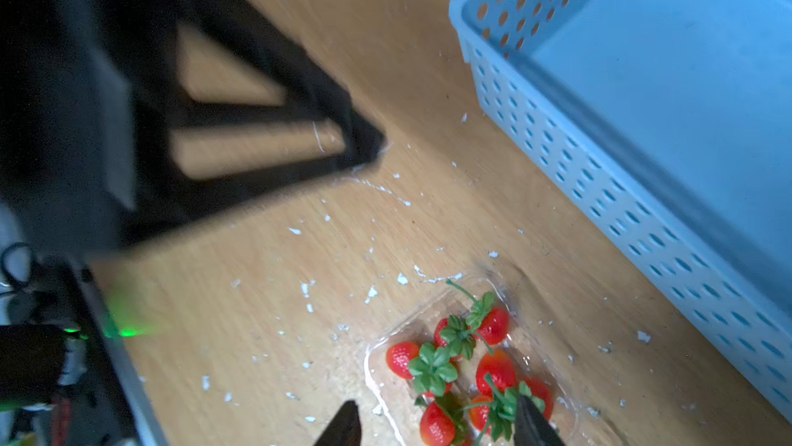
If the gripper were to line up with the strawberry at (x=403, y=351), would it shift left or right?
From what I can see, left.
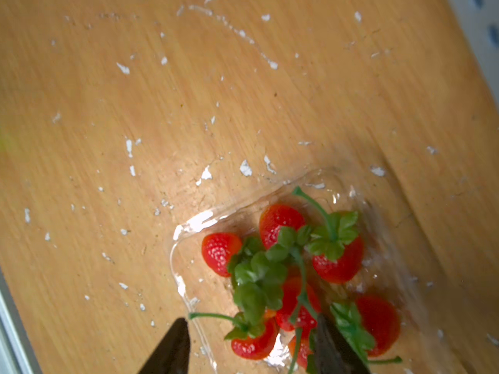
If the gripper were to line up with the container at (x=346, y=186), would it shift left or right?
From what I can see, right.
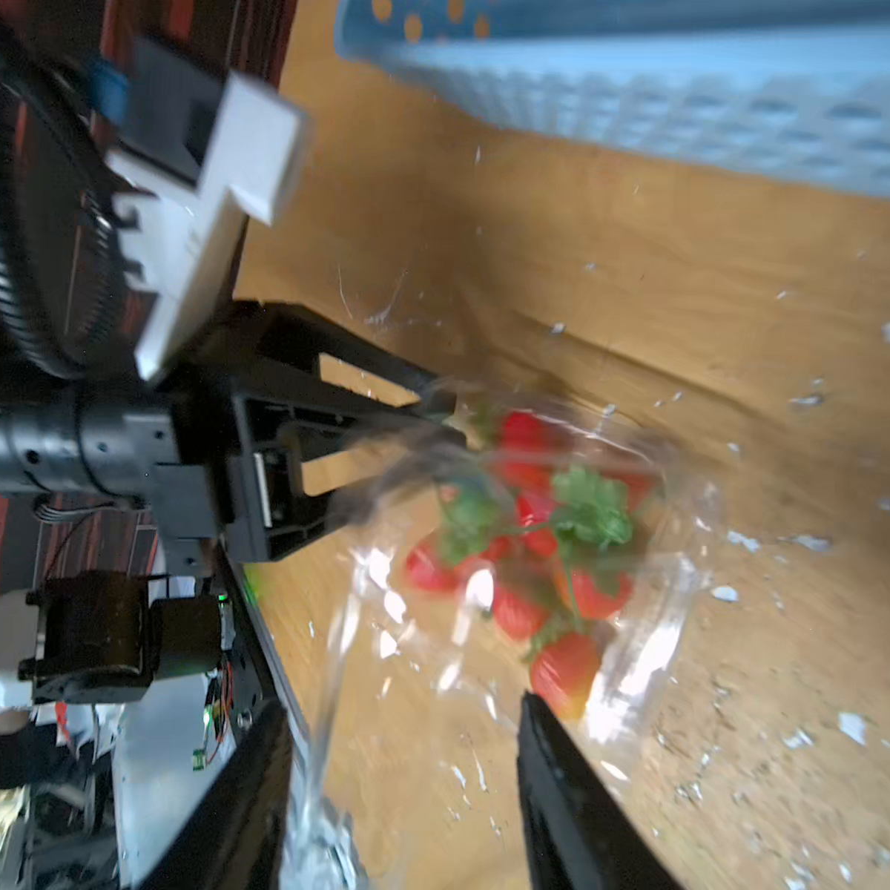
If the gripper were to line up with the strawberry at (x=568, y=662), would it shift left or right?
From what I can see, right.
